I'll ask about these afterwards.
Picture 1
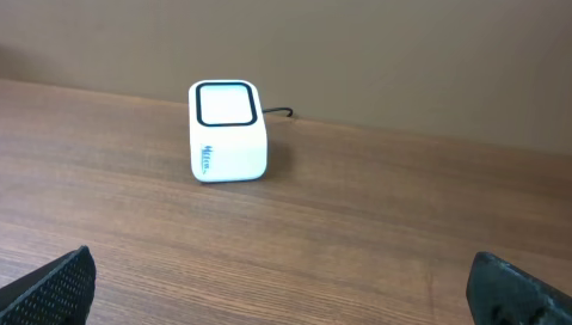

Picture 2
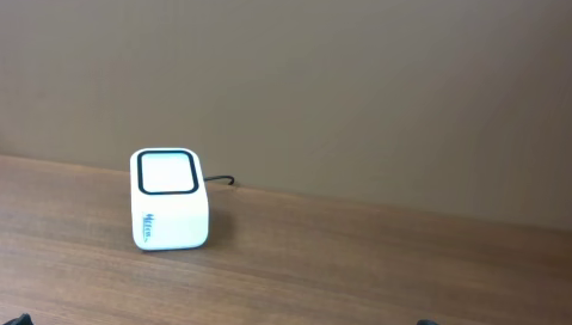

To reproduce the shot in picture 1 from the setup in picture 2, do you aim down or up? down
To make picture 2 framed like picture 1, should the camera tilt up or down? down
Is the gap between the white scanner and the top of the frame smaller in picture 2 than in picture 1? no
